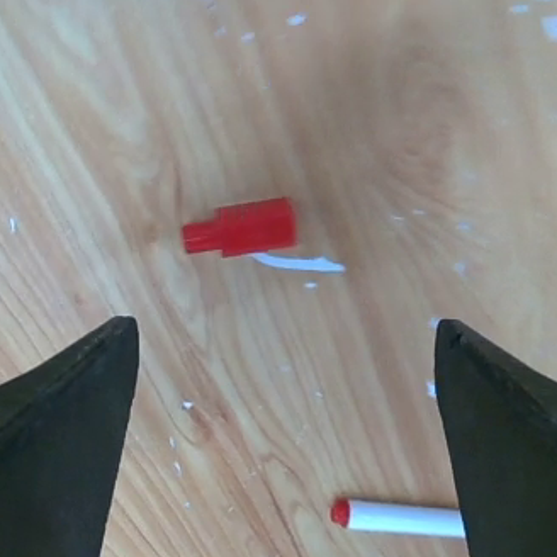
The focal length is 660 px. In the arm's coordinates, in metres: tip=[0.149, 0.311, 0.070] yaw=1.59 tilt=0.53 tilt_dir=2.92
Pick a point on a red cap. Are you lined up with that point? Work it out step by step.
Red cap: pixel (236, 228)
Spot straight below the gripper: (244, 248)
Error right in the image ~ -0.002 m
Error up in the image ~ 0.006 m
Image right, in the arm's axes = (cos(yaw), sin(yaw)) = (cos(1.59), sin(1.59)) = (-0.019, 1.000)
Image up, in the arm's axes = (-sin(yaw), cos(yaw)) = (-1.000, -0.019)
Move = error right * image right + error up * image up = -0.002 * (-0.019, 1.000) + 0.006 * (-1.000, -0.019) = (-0.006, -0.002) m
New position = tip + move = (0.149, 0.311) + (-0.006, -0.002) = (0.143, 0.309) m
Length of the move = sqrt((-0.006)**2 + (-0.002)**2) = 0.006 m
Lined up (within 0.02 m)? 0.006 < 0.02, so yes
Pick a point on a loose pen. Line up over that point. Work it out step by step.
Loose pen: pixel (401, 520)
Spot straight below the gripper: (244, 248)
Error right in the image ~ 0.056 m
Error up in the image ~ -0.110 m
Image right, in the arm's axes = (cos(yaw), sin(yaw)) = (cos(1.59), sin(1.59)) = (-0.019, 1.000)
Image up, in the arm's axes = (-sin(yaw), cos(yaw)) = (-1.000, -0.019)
Move = error right * image right + error up * image up = 0.056 * (-0.019, 1.000) + (-0.110) * (-1.000, -0.019) = (0.109, 0.058) m
New position = tip + move = (0.149, 0.311) + (0.109, 0.058) = (0.258, 0.369) m
Length of the move = sqrt(0.109**2 + 0.058**2) = 0.123 m
Lined up already (within 0.02 m)? 0.123 >= 0.02, so no
